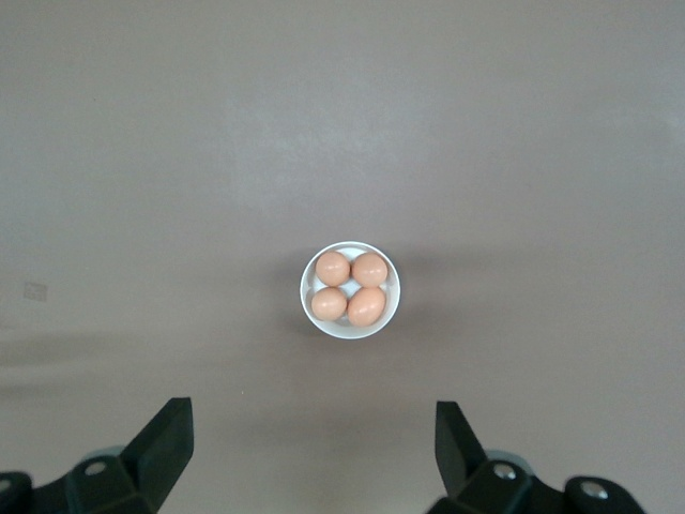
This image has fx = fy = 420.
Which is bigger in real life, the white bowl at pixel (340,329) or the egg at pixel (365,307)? The white bowl.
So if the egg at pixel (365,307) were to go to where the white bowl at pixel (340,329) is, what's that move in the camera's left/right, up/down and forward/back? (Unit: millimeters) 29 mm left / 28 mm down / 16 mm forward.
